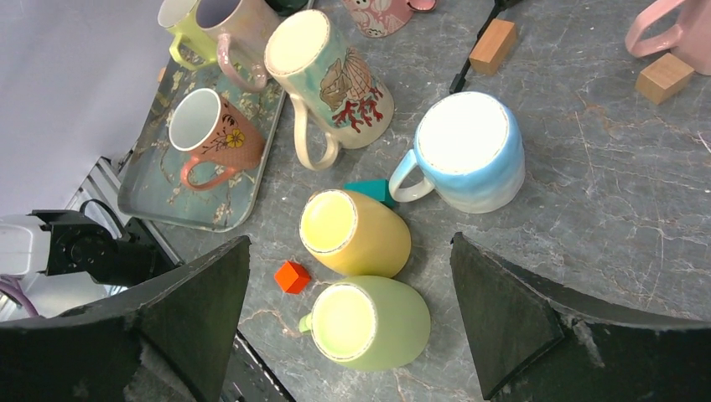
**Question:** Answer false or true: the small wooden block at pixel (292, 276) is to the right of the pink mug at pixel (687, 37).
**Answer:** false

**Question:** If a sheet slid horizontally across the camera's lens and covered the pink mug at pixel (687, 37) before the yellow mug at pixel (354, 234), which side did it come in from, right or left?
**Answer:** right

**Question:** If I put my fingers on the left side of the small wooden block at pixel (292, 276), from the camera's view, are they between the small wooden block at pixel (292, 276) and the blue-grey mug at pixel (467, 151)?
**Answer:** no

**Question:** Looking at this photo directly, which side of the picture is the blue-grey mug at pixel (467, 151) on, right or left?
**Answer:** right

